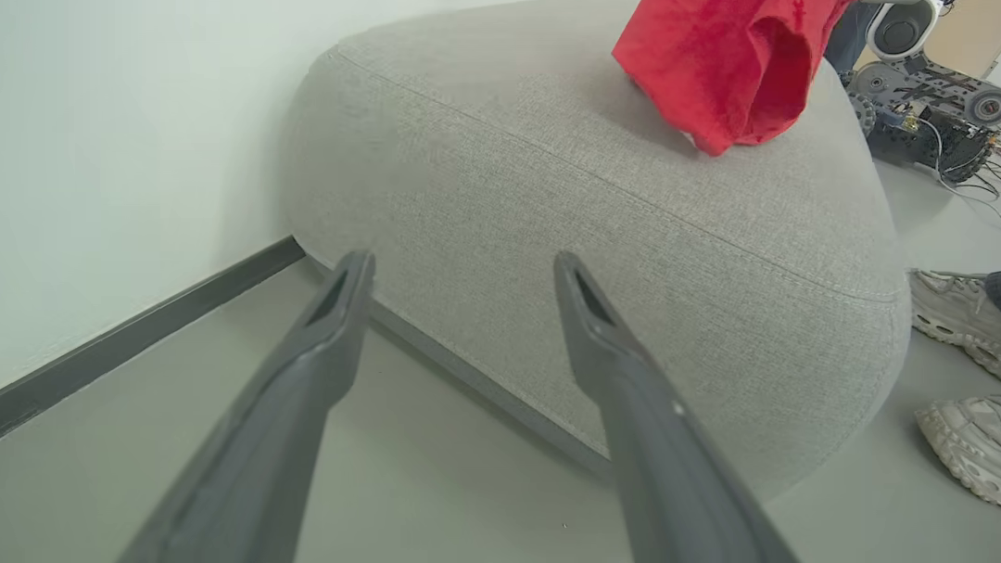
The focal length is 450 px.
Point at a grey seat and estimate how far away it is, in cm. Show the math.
Position in the image: (483, 153)
Edge pixels: (289, 115), (908, 335)
Apparent span = sqrt((908 - 289)^2 + (335 - 115)^2) = 657 px
Actual span: about 52.4 cm
Distance = focal length * actual span / apparent span = 450 * 52.4 / 657 = 35.9 cm
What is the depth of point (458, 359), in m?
0.444
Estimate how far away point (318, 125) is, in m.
0.423
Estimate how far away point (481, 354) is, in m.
0.416
